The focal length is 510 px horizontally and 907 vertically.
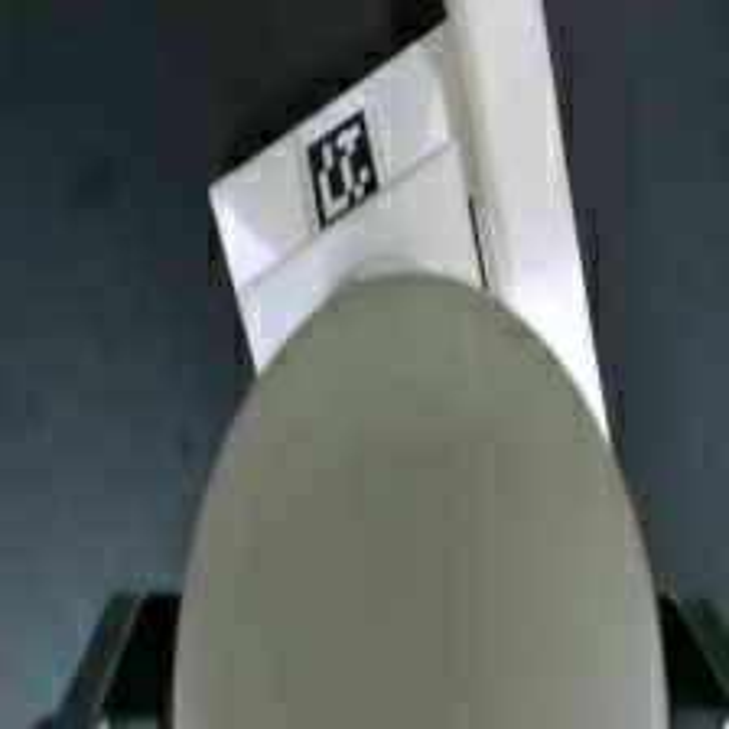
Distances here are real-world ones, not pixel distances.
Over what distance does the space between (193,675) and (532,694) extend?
0.041 metres

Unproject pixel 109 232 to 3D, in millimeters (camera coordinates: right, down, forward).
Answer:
(-91, -25, 180)

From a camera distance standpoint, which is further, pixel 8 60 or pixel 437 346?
pixel 8 60

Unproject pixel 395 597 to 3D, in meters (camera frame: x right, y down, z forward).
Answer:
(0.003, 0.017, 0.064)

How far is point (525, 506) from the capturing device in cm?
6.5

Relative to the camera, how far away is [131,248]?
0.595 feet

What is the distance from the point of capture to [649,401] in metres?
0.199

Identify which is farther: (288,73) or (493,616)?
(288,73)

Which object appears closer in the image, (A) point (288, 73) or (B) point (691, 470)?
(A) point (288, 73)

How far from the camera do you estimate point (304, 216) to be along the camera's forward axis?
16.4 centimetres

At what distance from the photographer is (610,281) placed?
191 mm

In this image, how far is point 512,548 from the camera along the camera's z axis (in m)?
0.065

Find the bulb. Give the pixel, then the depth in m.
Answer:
(398, 489), 0.066 m

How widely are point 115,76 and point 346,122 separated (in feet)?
0.257

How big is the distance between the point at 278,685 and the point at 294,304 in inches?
2.73

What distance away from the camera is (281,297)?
0.125m

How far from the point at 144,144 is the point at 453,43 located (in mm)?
106

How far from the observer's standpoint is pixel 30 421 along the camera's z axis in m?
0.189
